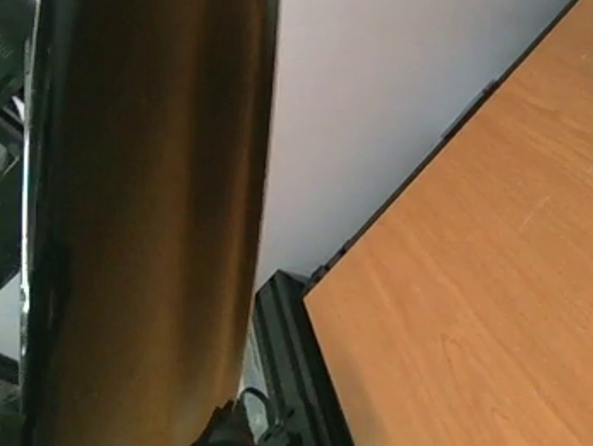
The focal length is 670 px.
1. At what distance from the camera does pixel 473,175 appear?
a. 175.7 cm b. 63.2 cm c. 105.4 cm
b
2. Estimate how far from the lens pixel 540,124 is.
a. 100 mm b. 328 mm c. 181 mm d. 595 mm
d
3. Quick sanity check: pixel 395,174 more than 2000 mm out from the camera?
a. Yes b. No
b
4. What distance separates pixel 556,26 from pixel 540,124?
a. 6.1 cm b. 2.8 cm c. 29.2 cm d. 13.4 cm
d
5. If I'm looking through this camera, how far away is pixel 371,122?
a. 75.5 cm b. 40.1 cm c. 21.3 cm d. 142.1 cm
a
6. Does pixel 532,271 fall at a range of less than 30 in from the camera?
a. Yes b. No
a
